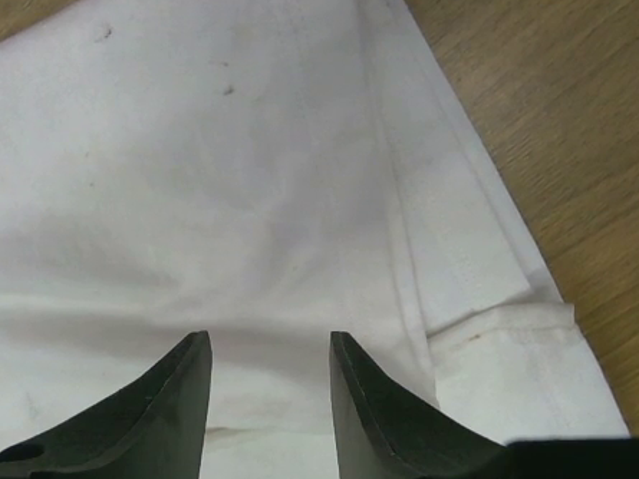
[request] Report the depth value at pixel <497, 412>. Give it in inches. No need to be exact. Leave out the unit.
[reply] 9
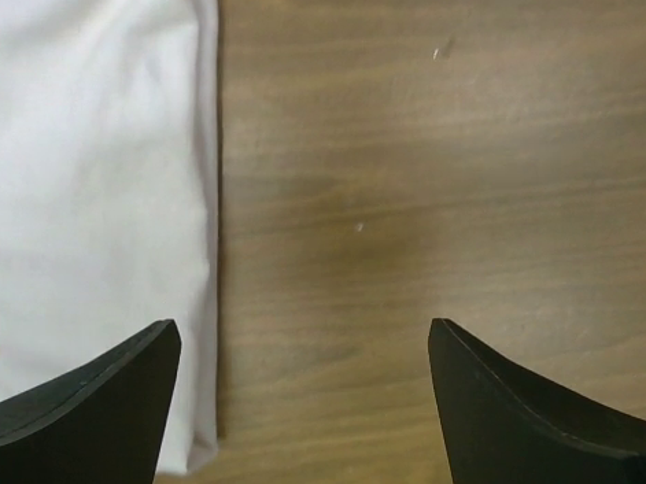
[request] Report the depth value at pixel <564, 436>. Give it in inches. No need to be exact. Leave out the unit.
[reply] 3
